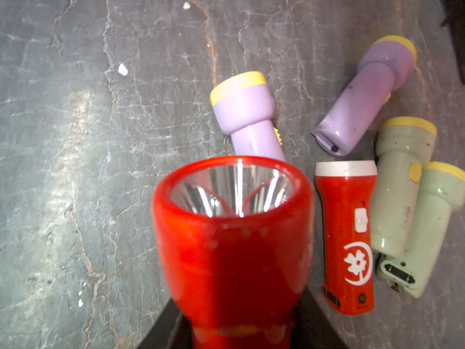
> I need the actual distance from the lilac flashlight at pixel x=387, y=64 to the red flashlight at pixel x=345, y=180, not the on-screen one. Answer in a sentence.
The distance from the lilac flashlight at pixel x=387, y=64 to the red flashlight at pixel x=345, y=180 is 120 mm.
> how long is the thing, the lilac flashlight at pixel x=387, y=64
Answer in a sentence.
Measured along its longest side, the lilac flashlight at pixel x=387, y=64 is about 127 mm.
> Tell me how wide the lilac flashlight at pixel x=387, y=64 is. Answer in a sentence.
The lilac flashlight at pixel x=387, y=64 is approximately 35 mm in width.
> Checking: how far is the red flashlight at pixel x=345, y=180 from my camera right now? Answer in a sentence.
The distance from the camera to the red flashlight at pixel x=345, y=180 is 165 mm.
